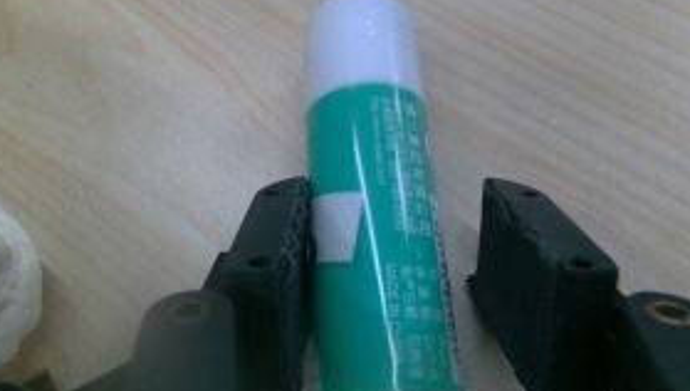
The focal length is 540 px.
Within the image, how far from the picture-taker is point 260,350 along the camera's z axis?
72mm

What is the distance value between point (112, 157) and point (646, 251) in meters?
0.124

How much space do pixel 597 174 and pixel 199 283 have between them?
0.092m

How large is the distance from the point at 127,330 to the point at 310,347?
0.152ft

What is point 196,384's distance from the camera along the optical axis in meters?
0.056

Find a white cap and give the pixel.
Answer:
(364, 43)

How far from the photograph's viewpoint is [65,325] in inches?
4.40

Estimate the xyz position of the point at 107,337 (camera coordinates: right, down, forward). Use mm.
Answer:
(-49, 29, 110)

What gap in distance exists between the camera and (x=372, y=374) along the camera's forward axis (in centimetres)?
7.7

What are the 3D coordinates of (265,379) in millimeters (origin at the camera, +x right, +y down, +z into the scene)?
(-11, 25, 73)

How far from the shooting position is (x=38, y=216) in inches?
4.86

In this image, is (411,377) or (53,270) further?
(53,270)

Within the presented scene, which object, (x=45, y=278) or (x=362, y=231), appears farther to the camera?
(x=45, y=278)

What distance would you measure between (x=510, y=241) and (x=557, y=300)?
0.044 ft

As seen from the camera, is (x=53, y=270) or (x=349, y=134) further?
(x=53, y=270)

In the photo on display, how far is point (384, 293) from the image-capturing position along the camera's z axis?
80 mm

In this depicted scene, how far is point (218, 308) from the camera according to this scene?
0.222 feet

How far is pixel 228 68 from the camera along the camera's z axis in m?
0.141
